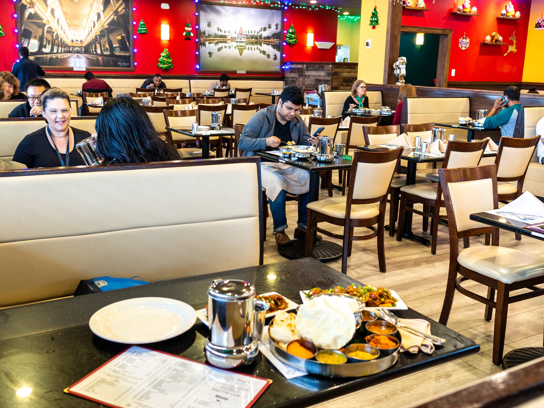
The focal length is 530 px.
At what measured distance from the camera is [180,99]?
7.93 m

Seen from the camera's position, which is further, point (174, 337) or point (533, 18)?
point (533, 18)

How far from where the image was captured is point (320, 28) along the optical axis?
16688 millimetres

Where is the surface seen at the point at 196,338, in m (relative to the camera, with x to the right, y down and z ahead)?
(-0.18, 0.32, 1.28)

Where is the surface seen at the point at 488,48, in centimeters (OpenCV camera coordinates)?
(510, -366, 1254)

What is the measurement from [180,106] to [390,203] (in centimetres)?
401

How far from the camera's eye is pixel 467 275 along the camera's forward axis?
9.19ft

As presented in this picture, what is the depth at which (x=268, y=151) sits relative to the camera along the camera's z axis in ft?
14.2

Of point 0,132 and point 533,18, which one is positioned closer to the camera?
point 0,132

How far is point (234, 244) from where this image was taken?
2.44m

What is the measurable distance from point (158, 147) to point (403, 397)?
1.66m

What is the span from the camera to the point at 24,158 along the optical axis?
131 inches

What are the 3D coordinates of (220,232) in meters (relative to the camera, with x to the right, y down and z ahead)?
(-0.23, 0.13, 2.40)

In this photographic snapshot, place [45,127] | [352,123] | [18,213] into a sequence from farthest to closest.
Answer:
[352,123] → [45,127] → [18,213]

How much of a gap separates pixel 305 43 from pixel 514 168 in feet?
42.5

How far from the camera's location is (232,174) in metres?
2.38

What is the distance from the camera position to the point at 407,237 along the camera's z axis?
479 cm

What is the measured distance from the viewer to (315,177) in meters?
4.11

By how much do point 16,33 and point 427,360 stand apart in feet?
44.9

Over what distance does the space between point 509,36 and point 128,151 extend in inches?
497

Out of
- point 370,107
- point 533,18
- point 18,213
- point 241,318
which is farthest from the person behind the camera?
point 533,18

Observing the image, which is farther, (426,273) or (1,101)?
(1,101)

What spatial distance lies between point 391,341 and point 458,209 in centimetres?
179
